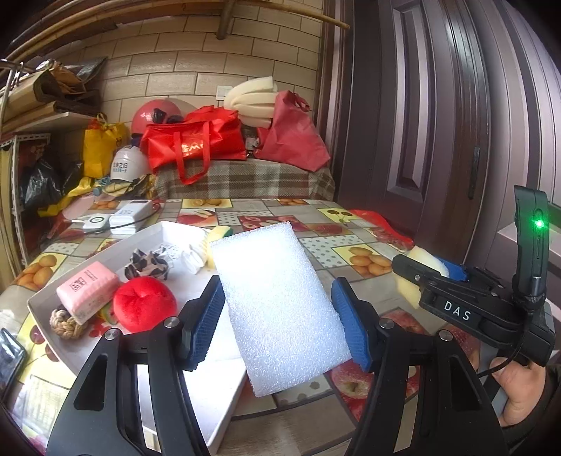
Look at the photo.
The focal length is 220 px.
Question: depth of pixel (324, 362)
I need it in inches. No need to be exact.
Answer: 3 inches

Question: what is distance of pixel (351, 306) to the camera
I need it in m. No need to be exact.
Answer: 0.09 meters

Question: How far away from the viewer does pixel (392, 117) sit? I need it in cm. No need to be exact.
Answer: 79 centimeters

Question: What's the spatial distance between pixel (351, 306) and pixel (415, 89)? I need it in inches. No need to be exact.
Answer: 39 inches

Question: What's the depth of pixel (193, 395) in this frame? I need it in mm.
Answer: 131 millimeters

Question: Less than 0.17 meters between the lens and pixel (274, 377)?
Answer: Yes

